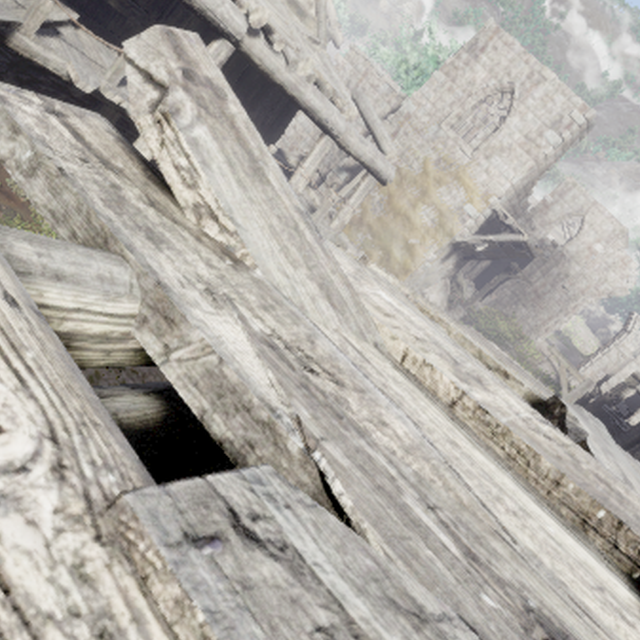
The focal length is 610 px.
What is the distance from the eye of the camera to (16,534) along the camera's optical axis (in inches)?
26.2

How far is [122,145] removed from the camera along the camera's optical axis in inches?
82.7

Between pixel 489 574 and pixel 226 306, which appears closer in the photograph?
pixel 489 574

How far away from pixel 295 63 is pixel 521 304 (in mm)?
38678

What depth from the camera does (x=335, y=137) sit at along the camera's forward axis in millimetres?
14161

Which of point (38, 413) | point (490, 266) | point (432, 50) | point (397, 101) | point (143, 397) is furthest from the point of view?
point (490, 266)

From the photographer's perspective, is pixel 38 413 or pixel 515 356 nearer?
pixel 38 413

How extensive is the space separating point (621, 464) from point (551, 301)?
152 ft

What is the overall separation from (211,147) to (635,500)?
1.85m

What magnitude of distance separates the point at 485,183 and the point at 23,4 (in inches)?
762

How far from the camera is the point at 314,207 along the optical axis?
1689cm

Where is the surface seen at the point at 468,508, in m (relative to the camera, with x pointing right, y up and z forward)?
(0.34, -0.43, 1.44)

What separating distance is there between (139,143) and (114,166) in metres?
9.99

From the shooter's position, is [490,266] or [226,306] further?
[490,266]

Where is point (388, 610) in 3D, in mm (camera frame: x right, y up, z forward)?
(94, -393, 868)

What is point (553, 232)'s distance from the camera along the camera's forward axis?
5743 centimetres

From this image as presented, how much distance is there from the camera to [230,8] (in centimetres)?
1015

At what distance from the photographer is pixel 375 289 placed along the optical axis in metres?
2.63

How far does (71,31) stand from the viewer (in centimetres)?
1001

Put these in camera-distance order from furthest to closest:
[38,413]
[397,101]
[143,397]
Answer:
[397,101] > [143,397] > [38,413]

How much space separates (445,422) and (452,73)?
26.3 metres

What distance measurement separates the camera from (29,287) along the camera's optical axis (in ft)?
3.89

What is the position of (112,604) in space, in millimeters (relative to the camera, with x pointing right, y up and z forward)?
(-211, -287, 645)
